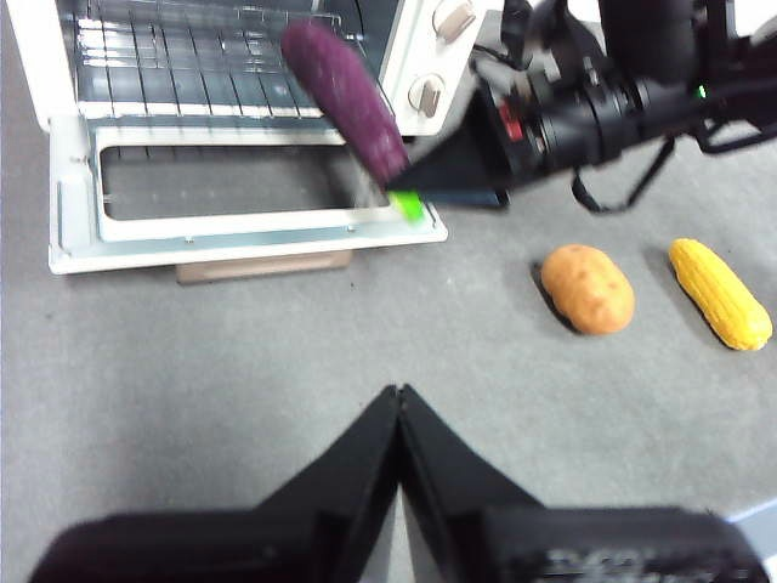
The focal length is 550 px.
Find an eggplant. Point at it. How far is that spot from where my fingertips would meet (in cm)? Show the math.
Where the fingertips would meet: at (401, 424), depth ≈ 12.3 cm
Eggplant: at (346, 98), depth ≈ 36.7 cm
Ahead = object depth - fingertip depth = 36.7 - 12.3 = 24.4 cm
Right of the fingertips ≈ -3.5 cm
Down from the fingertips ≈ -15.8 cm
Total distance = √(ahead² + right² + down²) = √(24.4² + (-3.5)² + (-15.8)²) = 29.3 cm
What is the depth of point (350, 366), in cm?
41.7
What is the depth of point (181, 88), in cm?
48.5
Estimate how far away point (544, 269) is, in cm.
50.9
